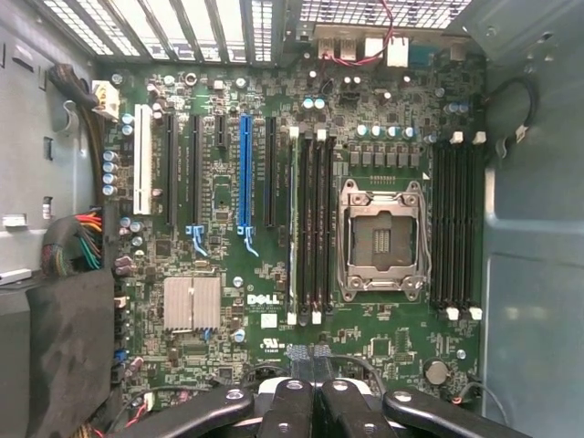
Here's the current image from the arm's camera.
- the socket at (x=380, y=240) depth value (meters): 0.309
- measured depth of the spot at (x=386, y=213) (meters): 0.307
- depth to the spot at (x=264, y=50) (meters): 0.270
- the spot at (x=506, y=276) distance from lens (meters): 0.289
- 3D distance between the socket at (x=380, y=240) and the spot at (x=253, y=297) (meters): 0.119
